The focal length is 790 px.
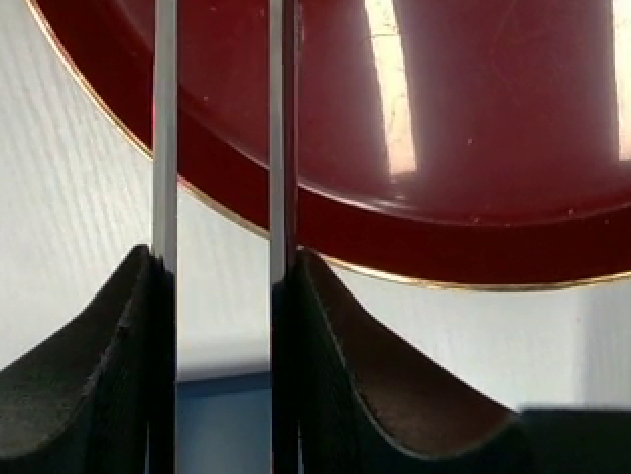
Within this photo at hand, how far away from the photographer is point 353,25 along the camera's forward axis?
0.240m

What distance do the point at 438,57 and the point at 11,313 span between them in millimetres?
184

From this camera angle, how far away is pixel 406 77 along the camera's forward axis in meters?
0.250

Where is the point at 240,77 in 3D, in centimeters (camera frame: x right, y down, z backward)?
(-2.4, -5.1, -24.8)

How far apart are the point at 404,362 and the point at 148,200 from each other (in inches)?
7.68

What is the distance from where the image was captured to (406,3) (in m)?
0.237

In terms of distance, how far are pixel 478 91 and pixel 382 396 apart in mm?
187

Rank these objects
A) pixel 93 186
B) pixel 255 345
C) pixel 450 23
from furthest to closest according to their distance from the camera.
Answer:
1. pixel 255 345
2. pixel 93 186
3. pixel 450 23

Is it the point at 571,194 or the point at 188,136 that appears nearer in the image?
the point at 188,136

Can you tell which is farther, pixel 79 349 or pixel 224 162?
pixel 224 162

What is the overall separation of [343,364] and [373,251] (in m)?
0.174

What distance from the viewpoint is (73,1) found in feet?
0.733

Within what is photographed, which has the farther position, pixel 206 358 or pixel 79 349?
pixel 206 358

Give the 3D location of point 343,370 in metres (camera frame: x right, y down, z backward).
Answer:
(0.003, 0.014, -0.089)

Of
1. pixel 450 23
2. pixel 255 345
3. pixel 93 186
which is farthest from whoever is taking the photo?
pixel 255 345

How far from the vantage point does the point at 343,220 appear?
26.6 centimetres

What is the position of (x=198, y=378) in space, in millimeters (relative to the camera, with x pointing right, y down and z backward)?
(-47, 55, -316)

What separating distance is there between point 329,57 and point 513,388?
15.4 centimetres

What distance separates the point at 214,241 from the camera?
28.3 cm

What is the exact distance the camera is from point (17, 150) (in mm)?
262

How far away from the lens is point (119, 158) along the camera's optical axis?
265 mm

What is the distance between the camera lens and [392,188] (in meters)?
0.269

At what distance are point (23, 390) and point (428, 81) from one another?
19.4 cm
